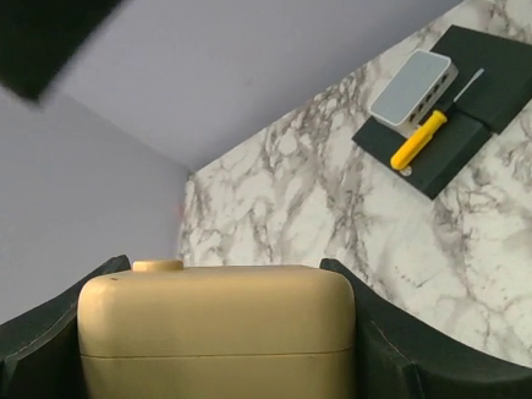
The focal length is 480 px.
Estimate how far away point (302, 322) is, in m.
0.09
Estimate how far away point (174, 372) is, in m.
0.09
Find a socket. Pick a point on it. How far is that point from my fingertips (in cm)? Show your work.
Where the fingertips would meet: at (225, 271), depth: about 14.9 cm
Socket: at (217, 321), depth: about 9.0 cm
Forward = object depth - fingertip depth = 9.0 - 14.9 = -5.9 cm
Right of the fingertips: about 0.1 cm
Down from the fingertips: about 0.2 cm
Distance = sqrt(forward^2 + right^2 + down^2) = sqrt((-5.9)^2 + 0.1^2 + 0.2^2) = 5.9 cm
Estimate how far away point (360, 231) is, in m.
0.62
